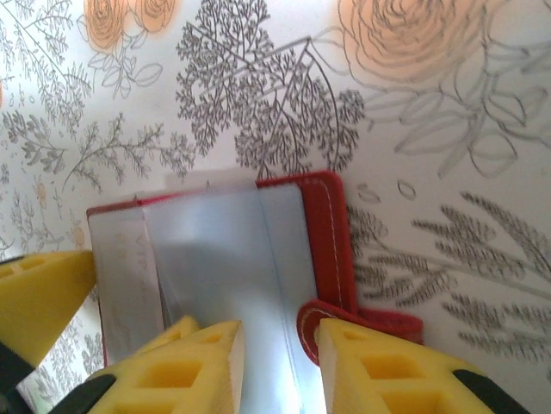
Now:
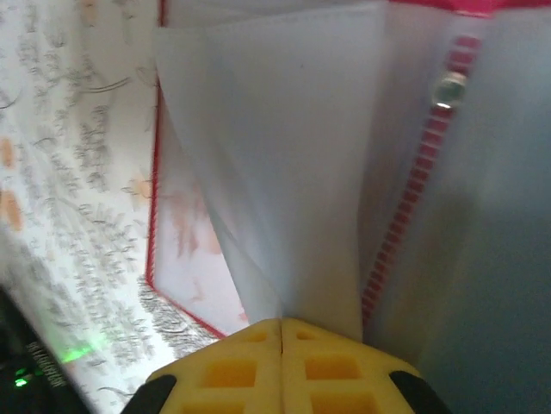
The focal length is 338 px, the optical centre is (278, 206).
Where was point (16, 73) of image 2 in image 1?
[10, 228]
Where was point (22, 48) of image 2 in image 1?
[13, 215]
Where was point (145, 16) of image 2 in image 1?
[66, 207]
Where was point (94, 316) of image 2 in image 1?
[63, 385]
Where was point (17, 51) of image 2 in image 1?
[10, 216]
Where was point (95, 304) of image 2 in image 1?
[63, 377]
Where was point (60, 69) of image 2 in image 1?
[32, 228]
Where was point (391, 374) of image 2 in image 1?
on the gripper
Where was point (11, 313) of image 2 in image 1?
[13, 398]
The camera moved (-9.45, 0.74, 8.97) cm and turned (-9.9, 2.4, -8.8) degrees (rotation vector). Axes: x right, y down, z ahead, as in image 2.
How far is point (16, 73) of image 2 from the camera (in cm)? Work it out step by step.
Same point in image 1: (10, 228)
Lens distortion: small
Without the rotation = (10, 228) rotated by (9.9, -2.4, 8.8) degrees = (-14, 125)
Shift in y = 125 - 73 = 52 px
Pixels from centre = 125 - 206 = -81 px
Depth = (focal length × move down - pixels from centre × move ahead) / shift = (338 × 0.74 - (-81) × 8.97) / 52 = (250.12 - (-726.57)) / 52 = 976.69 / 52 = 18.8 cm
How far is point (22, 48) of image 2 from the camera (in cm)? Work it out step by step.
Same point in image 1: (13, 215)
Lens distortion: small
Without the rotation = (13, 215) rotated by (9.9, -2.4, 8.8) degrees = (-10, 111)
Shift in y = 111 - 48 = 63 px
Pixels from centre = 111 - 206 = -95 px
Depth = (focal length × move down - pixels from centre × move ahead) / shift = (338 × 0.74 - (-95) × 8.97) / 63 = (250.12 - (-852.15)) / 63 = 1102.27 / 63 = 17.5 cm
